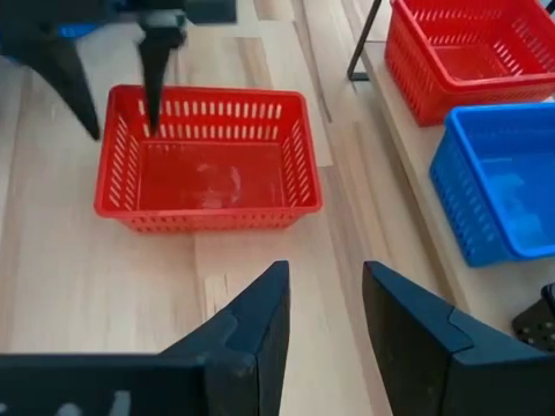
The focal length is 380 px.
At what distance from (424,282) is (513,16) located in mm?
282

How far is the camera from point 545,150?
317 millimetres

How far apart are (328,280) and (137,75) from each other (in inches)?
10.51

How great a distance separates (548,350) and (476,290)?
5.9cm

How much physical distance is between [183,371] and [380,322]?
64mm

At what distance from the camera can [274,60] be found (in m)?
0.406

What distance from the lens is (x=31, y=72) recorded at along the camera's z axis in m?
0.354

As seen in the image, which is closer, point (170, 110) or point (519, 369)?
point (519, 369)

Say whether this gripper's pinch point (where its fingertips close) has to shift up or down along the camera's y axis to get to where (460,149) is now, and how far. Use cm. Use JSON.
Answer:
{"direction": "up", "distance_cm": 5.9}

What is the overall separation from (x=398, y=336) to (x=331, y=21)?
45.3 centimetres

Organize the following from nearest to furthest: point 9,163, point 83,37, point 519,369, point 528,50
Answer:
point 519,369 → point 9,163 → point 528,50 → point 83,37

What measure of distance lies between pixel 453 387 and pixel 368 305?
4.1 centimetres

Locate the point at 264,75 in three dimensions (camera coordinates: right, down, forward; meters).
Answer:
(-0.013, -0.138, 0.394)

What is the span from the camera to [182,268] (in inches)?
11.39

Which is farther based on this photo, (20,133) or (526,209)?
(20,133)

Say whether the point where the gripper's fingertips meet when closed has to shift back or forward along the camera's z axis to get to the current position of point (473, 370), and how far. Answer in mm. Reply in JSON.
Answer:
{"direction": "back", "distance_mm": 57}

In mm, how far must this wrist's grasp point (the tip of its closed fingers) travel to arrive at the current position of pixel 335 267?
203

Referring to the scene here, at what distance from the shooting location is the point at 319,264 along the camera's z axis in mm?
306

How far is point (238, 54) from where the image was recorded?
0.402 m

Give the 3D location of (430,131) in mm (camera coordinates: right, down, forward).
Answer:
(138, -69, 329)

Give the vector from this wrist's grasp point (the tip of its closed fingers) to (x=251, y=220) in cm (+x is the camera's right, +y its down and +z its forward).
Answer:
(-3.5, -1.0, 17.4)

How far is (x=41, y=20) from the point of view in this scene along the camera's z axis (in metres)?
0.215

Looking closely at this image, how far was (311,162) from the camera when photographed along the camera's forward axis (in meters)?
0.280

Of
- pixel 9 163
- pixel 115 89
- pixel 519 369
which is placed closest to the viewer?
pixel 519 369

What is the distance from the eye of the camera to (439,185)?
0.288m

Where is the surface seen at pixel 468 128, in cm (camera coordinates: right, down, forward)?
(14.4, -5.9, 27.4)

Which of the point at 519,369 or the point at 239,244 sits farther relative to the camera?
the point at 239,244
